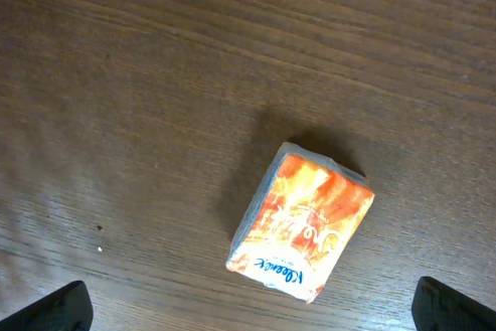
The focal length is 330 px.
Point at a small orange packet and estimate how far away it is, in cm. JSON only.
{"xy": [310, 204], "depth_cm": 16.6}
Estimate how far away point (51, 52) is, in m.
0.18
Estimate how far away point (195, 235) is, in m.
0.21
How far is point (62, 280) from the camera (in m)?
0.23
